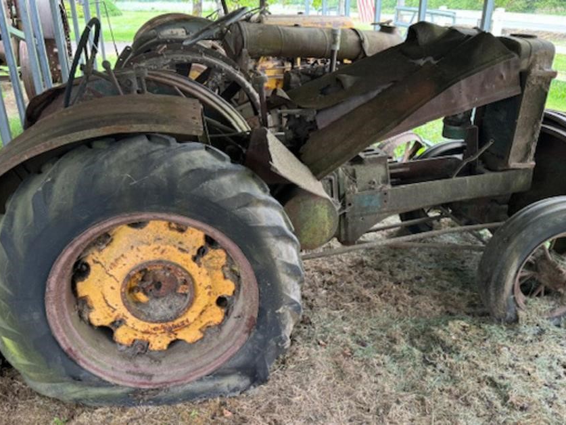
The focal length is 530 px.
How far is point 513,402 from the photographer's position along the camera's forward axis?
2342 millimetres

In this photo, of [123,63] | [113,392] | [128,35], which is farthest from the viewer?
[128,35]

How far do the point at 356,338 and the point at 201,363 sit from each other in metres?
0.91

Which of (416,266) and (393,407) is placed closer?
(393,407)

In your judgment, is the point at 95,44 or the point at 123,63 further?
the point at 123,63

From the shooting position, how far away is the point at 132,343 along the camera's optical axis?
91.5 inches

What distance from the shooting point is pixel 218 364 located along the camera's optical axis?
2.31m

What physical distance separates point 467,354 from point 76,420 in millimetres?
1860

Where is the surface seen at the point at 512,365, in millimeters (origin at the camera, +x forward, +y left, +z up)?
(2579, -1141, -763)

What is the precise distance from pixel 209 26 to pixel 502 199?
2.10 meters

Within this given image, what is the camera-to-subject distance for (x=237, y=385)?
2.36 meters

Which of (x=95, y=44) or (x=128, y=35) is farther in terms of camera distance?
(x=128, y=35)

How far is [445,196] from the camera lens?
304 centimetres

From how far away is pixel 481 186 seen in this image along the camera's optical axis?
3.05 metres

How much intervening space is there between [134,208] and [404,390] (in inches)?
58.0

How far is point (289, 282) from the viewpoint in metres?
2.20

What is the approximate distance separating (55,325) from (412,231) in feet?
9.24

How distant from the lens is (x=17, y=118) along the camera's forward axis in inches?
322

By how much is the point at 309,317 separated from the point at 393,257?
3.33ft

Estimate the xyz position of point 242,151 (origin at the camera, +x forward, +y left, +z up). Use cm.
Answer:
(261, 20, 30)

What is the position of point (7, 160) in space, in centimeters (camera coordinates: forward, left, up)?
(199, 103, 19)

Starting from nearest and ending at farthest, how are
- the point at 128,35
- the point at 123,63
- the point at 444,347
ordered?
the point at 444,347 < the point at 123,63 < the point at 128,35

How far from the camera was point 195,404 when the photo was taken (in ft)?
7.68
